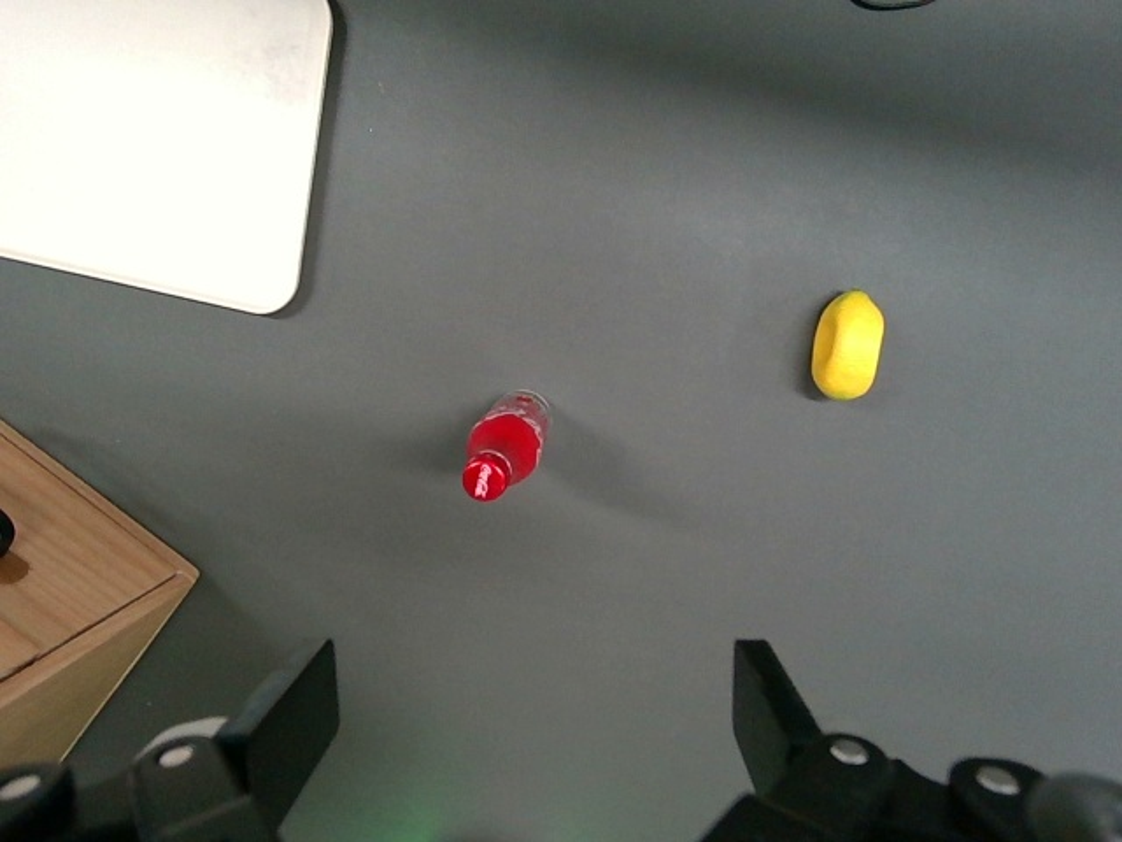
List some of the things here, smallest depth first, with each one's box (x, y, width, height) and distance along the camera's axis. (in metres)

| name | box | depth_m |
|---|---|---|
| red bottle | [463, 391, 87, 111] | 0.438 |
| yellow computer mouse | [812, 289, 73, 111] | 0.517 |
| wooden box | [0, 423, 198, 344] | 0.536 |
| white board | [0, 0, 331, 312] | 0.565 |

